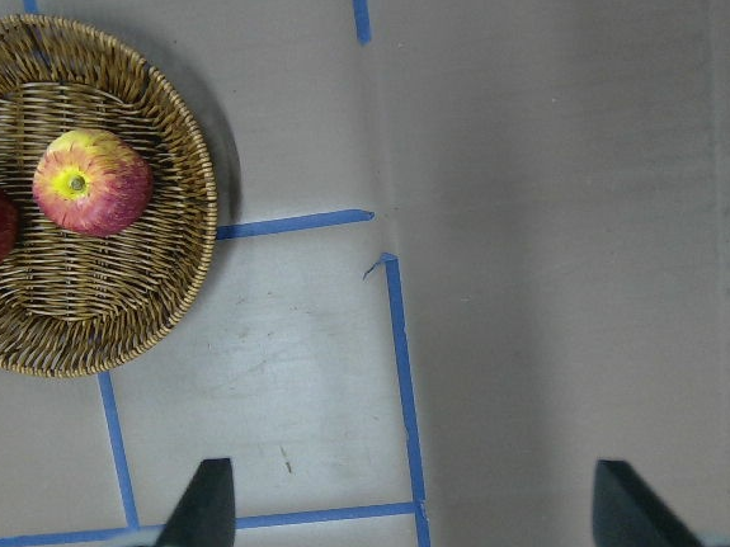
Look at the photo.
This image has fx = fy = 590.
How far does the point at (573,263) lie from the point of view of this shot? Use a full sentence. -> From the viewpoint of this photo, the point at (573,263) is 437 mm away.
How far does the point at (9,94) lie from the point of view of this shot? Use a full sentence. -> From the viewpoint of this photo, the point at (9,94) is 421 mm away.
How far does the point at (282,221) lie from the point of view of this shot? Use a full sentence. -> From the viewpoint of this photo, the point at (282,221) is 440 mm away.
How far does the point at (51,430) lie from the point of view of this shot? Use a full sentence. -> From the viewpoint of this photo, the point at (51,430) is 475 mm away.
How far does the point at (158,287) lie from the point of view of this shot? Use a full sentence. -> From the viewpoint of this photo, the point at (158,287) is 440 mm away.
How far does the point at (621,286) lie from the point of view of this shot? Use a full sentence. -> From the viewpoint of this photo, the point at (621,286) is 439 mm away.
